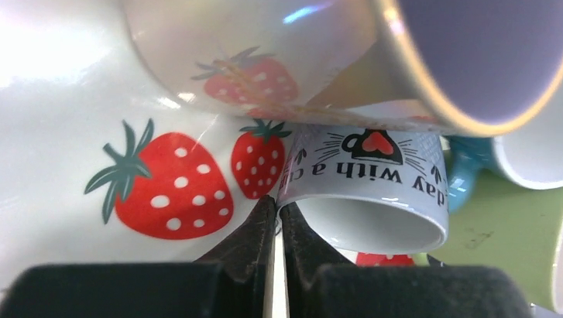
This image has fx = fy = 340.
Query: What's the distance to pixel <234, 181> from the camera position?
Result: 16.4 centimeters
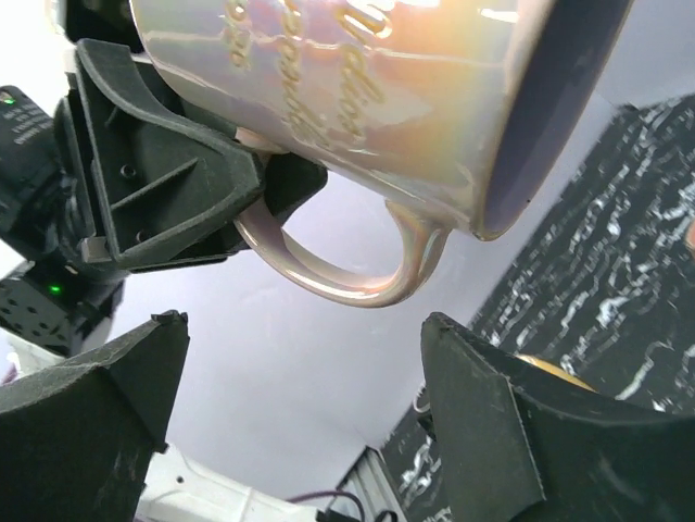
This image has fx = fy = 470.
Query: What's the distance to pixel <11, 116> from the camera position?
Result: 24.4 centimeters
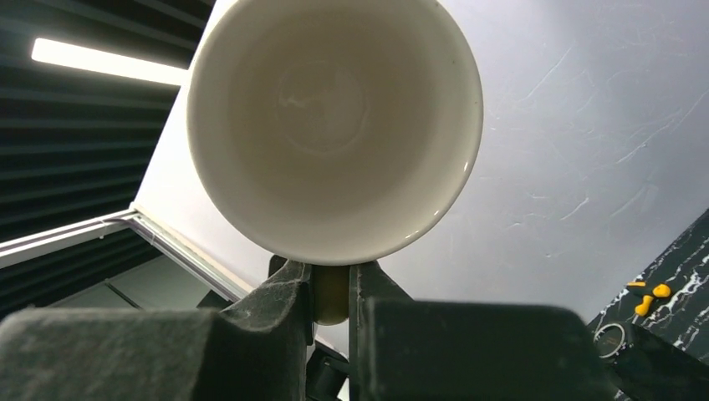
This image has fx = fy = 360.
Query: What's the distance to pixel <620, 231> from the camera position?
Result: 62.4 centimeters
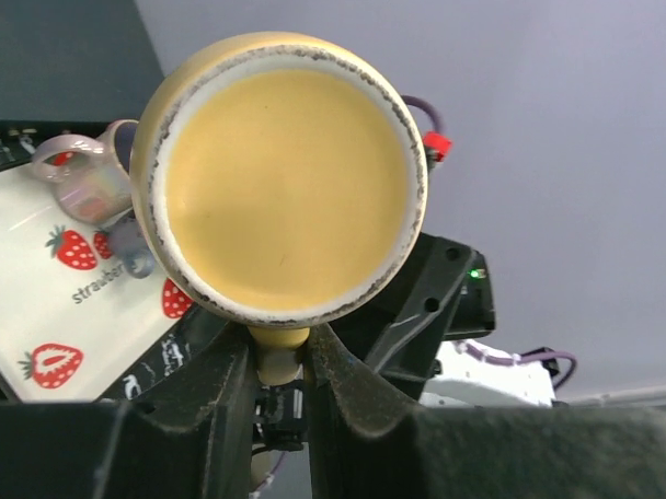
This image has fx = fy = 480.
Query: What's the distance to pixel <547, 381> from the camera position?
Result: 50.4 centimeters
